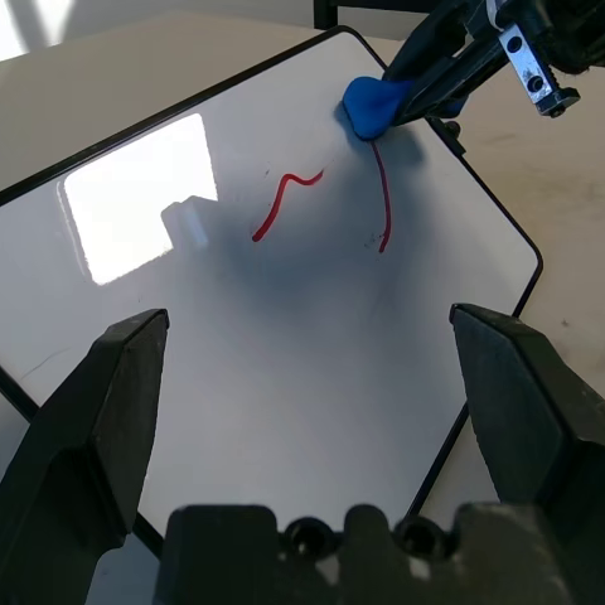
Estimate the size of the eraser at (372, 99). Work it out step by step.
True size ≈ 3.7 cm
Edges: (356, 134), (382, 79)
Apparent size = √((382 - 356)² + (134 - 79)²) = 61 px
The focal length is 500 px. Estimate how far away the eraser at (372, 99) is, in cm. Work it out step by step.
Distance from the camera = focal length × true size / apparent size = 500 × 3.7 / 61 = 30.3 cm
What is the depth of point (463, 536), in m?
0.061
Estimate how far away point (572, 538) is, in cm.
7.8
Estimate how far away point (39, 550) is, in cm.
6.7
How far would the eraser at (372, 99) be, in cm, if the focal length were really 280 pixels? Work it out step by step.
Distance from the camera = focal length × true size / apparent size = 280 × 3.7 / 61 = 17.0 cm
